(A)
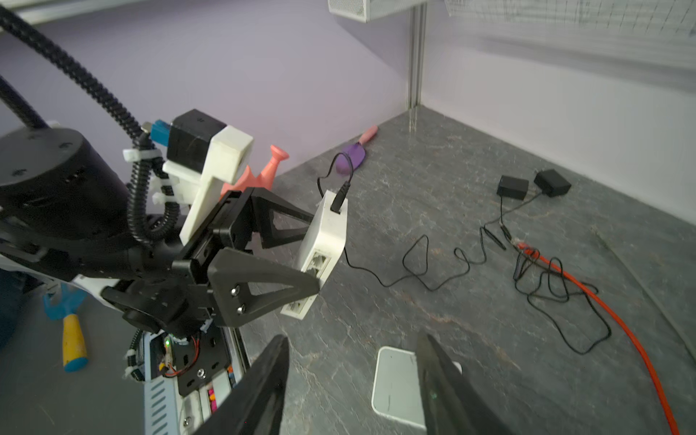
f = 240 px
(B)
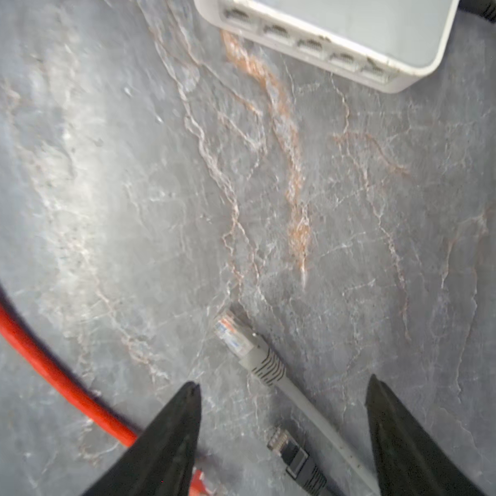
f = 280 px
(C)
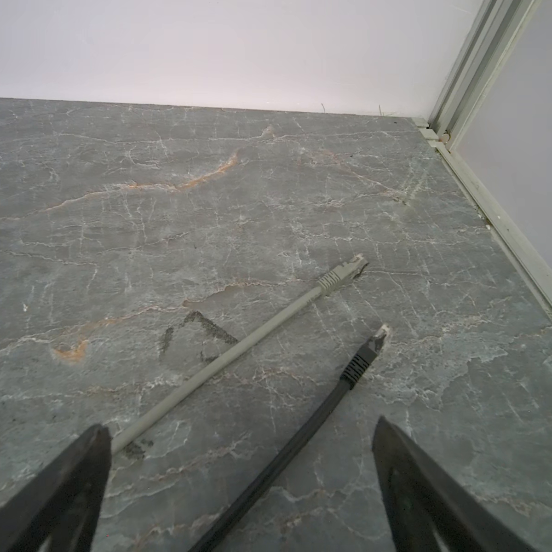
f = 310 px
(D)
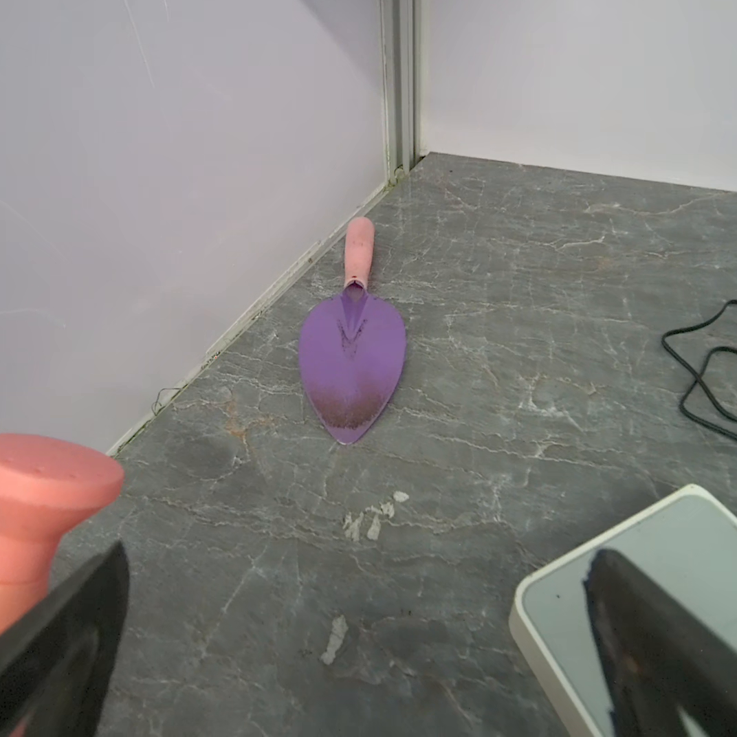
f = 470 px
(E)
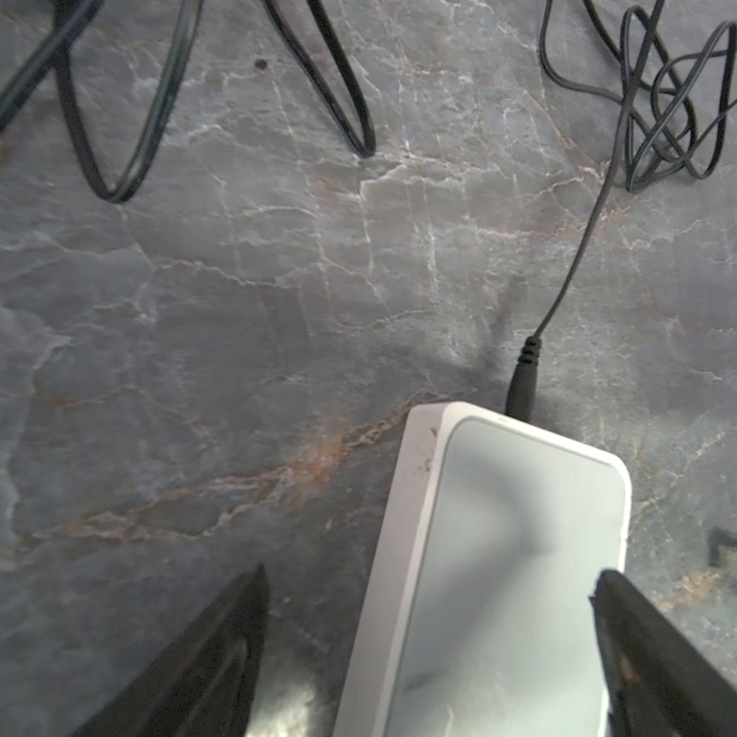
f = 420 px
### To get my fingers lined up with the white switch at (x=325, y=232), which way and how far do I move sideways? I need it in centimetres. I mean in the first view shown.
left 1.8cm

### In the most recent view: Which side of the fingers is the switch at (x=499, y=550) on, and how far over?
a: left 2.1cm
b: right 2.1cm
b: right 2.1cm

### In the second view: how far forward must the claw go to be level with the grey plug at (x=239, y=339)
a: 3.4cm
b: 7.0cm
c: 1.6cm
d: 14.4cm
a: 3.4cm

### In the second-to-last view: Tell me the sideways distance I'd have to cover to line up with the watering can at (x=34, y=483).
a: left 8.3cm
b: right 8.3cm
a: left 8.3cm

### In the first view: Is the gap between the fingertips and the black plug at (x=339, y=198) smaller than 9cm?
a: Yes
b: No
b: No

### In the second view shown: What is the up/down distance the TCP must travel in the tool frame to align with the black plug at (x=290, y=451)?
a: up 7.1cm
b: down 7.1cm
b: down 7.1cm

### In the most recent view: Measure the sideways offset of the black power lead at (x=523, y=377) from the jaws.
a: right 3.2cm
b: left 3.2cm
a: right 3.2cm

